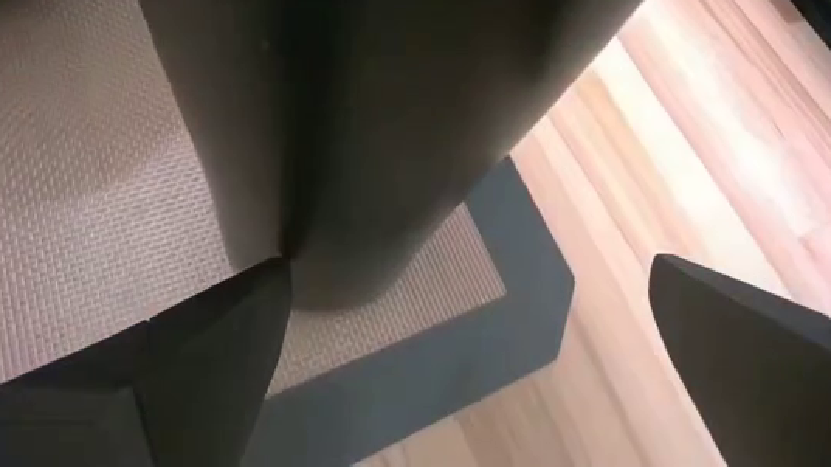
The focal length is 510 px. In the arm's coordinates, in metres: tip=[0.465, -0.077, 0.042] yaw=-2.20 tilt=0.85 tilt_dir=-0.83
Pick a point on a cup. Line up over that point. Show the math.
Cup: at (385, 93)
Where the gripper would land: (424, 326)
Error right in the image ~ -0.027 m
Error up in the image ~ 0.004 m
Image right, in the arm's axes = (cos(yaw), sin(yaw)) = (cos(-2.20), sin(-2.20)) = (-0.589, -0.808)
Image up, in the arm's axes = (-sin(yaw), cos(yaw)) = (0.808, -0.589)
Move = error right * image right + error up * image up = -0.027 * (-0.589, -0.808) + 0.004 * (0.808, -0.589) = (0.019, 0.019) m
Goal = tip + move = (0.465, -0.077) + (0.019, 0.019) = (0.484, -0.058) m
Distance to move = sqrt(0.019**2 + 0.019**2) = 0.027 m
Lined up to begin with (within 0.02 m)? 0.027 >= 0.02, so no
